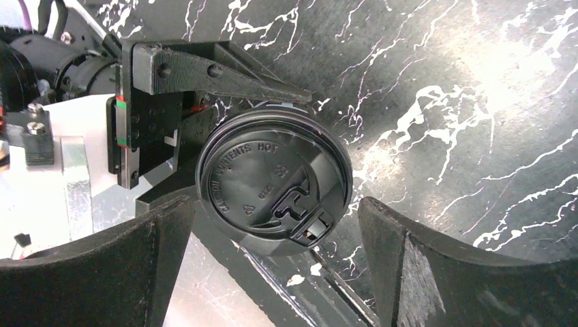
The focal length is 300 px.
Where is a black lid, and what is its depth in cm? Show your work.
Position in the image: (275, 180)
Edge pixels: (220, 126), (327, 233)
Size in the image = √((327 − 220)² + (233 − 126)²) = 151 px
True size ≈ 8.3 cm
Depth = focal length × true size ÷ size in the image = 300 × 8.3 ÷ 151 = 16.5 cm
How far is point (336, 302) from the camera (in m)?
0.369
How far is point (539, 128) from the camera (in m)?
0.237
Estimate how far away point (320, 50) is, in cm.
28.6
